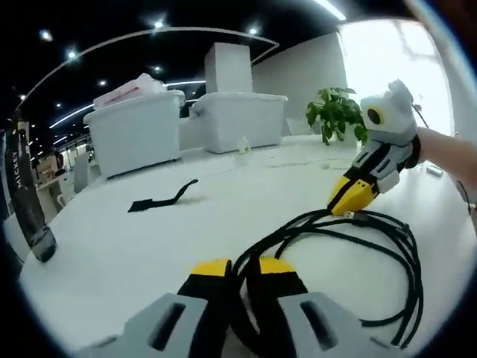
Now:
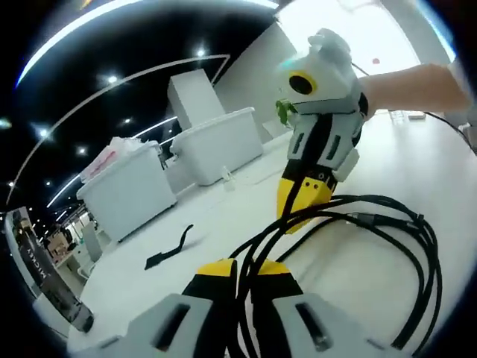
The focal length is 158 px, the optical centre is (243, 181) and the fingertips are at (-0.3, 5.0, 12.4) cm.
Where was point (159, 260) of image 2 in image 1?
[147, 207]
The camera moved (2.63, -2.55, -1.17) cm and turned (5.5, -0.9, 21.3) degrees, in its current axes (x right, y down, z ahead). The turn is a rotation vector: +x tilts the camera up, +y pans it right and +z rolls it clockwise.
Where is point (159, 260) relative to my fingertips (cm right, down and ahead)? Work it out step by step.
In image 1: (147, 207)
Lens distortion: too large to triangulate
Depth ≈ 23.9 cm
Right of the camera ≈ -15.9 cm
Down from the camera ≈ 14.8 cm
Offset = (right, down, depth) − fingertips = (-15.9, 14.8, 23.9) − (-0.3, 5.0, 12.4) = (-15.6, 9.8, 11.5) cm
Is that point where the fingertips would close? no
